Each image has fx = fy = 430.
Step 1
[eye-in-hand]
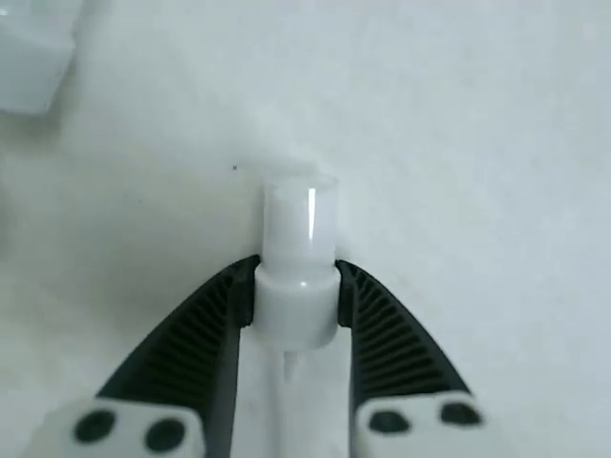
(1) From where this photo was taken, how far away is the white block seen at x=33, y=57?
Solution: ~0.104 m
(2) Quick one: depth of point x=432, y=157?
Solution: ~0.130 m
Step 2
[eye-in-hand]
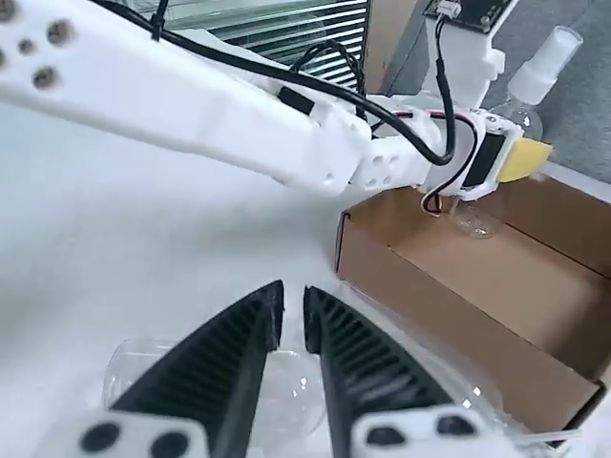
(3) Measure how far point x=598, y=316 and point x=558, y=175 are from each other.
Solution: ~0.175 m
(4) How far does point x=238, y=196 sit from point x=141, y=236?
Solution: ~0.080 m
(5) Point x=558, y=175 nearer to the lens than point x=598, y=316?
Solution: No
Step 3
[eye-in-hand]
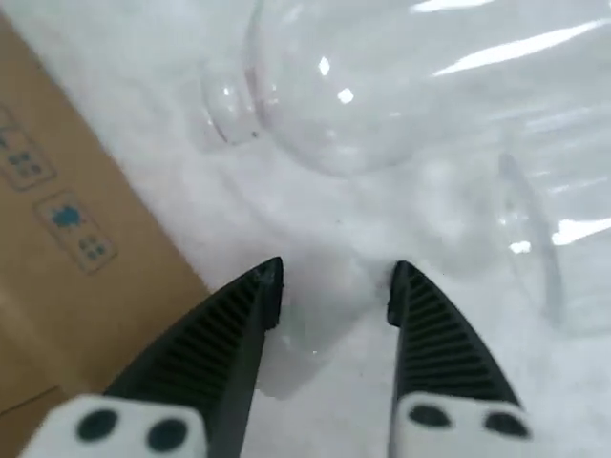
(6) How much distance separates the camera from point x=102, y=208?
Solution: ~0.124 m
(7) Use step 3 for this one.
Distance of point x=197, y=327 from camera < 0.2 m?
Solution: Yes
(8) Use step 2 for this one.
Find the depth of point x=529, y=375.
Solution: ~0.197 m
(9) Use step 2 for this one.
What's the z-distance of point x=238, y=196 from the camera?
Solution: ~0.346 m
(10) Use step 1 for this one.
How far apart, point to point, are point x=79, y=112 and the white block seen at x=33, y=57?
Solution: ~0.020 m
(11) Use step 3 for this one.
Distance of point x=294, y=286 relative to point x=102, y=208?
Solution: ~0.063 m
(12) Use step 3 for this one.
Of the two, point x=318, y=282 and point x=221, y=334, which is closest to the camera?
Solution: Point x=221, y=334
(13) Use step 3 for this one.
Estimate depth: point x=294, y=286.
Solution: ~0.143 m
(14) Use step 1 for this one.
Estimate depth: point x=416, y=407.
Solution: ~0.080 m
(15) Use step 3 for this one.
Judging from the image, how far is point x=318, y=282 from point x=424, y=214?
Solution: ~0.041 m
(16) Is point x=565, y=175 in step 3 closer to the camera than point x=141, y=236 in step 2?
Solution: Yes
